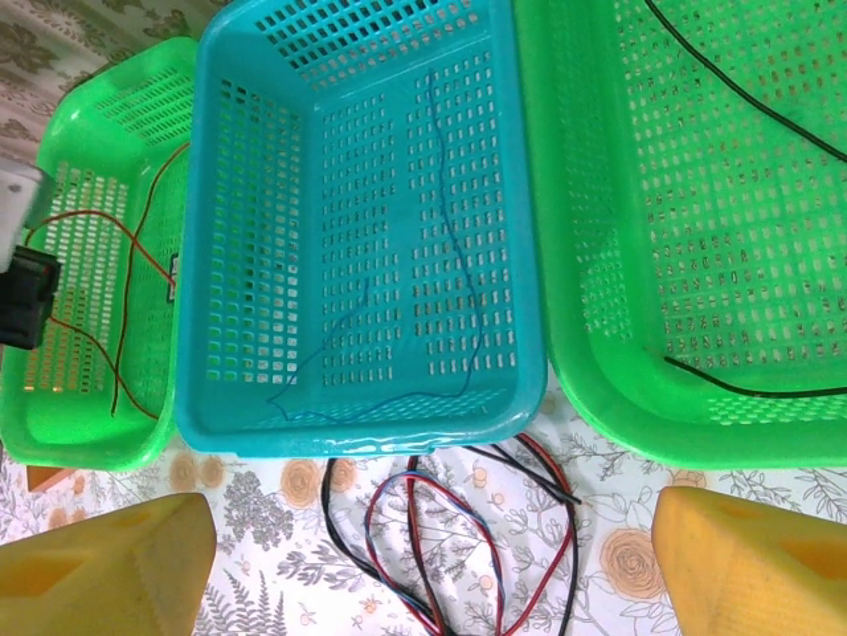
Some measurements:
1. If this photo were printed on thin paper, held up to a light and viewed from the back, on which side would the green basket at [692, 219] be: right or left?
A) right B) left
B
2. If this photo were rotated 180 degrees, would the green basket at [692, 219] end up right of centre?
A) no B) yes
A
